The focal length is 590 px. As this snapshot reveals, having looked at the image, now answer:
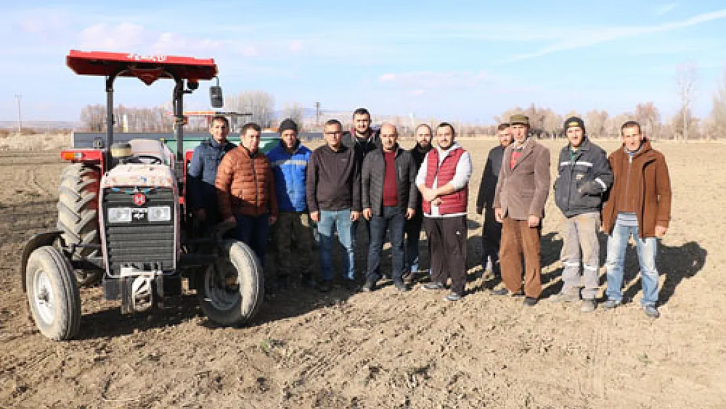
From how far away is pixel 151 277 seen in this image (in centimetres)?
442

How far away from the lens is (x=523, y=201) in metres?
5.65

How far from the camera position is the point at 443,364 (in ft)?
14.1

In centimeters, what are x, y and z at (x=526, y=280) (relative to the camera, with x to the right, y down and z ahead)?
(162, 75, 582)

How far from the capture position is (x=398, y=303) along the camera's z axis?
5.81m

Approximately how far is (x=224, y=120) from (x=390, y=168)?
1.73 meters

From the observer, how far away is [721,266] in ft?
22.9

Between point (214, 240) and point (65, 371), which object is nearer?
point (65, 371)

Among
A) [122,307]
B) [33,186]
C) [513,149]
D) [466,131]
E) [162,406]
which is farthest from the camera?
[466,131]

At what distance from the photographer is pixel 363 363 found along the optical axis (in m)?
4.28

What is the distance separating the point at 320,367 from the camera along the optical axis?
421cm

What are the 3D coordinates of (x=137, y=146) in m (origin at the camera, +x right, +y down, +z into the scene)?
(-2.30, -0.59, 6.01)

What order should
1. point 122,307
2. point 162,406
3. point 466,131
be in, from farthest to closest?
1. point 466,131
2. point 122,307
3. point 162,406

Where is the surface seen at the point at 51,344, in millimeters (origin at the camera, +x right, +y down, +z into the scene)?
(-2375, 1066, 4484)

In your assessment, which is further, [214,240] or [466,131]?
[466,131]

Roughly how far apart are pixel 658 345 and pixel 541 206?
1.53m

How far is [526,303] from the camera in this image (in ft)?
19.0

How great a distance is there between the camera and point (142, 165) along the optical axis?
494cm

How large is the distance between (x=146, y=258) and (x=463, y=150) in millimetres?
3104

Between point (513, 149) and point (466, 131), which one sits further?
point (466, 131)

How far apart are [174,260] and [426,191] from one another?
2533mm

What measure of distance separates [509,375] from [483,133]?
69.6 m

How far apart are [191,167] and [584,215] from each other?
149 inches
